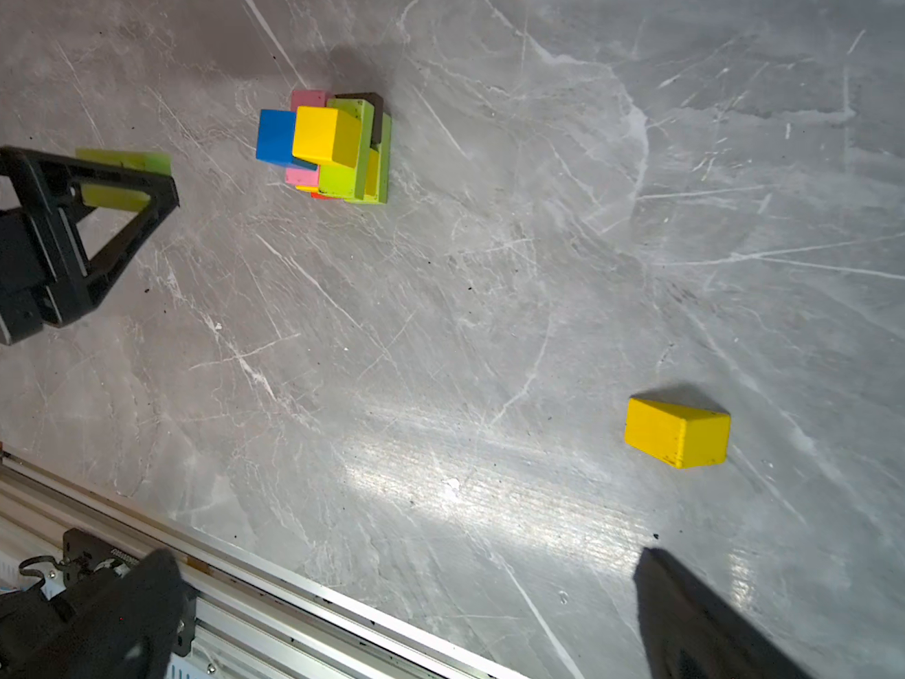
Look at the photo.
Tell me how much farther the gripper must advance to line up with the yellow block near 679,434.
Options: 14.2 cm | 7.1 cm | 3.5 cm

14.2 cm

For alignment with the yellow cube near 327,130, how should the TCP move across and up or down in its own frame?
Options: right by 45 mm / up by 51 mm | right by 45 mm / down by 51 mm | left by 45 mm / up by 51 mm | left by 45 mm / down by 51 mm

left by 45 mm / up by 51 mm

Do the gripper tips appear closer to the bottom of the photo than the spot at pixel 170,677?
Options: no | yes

no

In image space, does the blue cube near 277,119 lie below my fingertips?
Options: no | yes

no

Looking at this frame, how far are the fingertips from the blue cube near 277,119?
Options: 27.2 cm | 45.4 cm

27.2 cm

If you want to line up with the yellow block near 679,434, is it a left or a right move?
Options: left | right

right

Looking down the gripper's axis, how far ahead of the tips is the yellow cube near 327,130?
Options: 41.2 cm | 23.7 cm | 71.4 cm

23.7 cm

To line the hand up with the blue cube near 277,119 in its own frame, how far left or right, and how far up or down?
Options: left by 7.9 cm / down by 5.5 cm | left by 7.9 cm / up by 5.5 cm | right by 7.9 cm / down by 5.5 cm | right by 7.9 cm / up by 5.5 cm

left by 7.9 cm / up by 5.5 cm

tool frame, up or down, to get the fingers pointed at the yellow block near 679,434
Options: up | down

down

